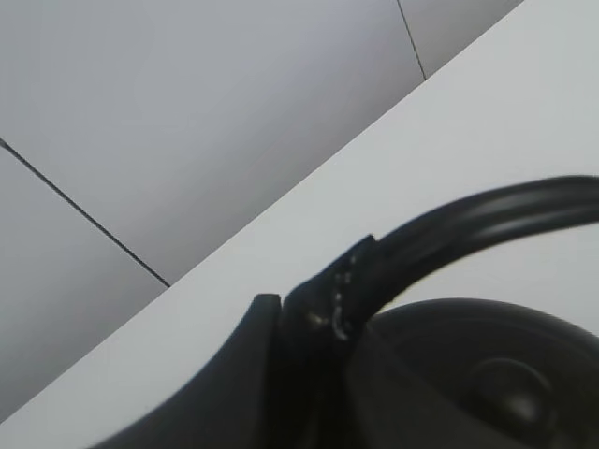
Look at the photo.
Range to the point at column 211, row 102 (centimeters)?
45.3 cm
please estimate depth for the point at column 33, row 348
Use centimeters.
47.4 cm
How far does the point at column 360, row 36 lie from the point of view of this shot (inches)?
19.8 in
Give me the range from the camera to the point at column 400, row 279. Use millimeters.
85 mm
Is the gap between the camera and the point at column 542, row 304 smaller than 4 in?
no
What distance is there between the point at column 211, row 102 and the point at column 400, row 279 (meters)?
0.399 m
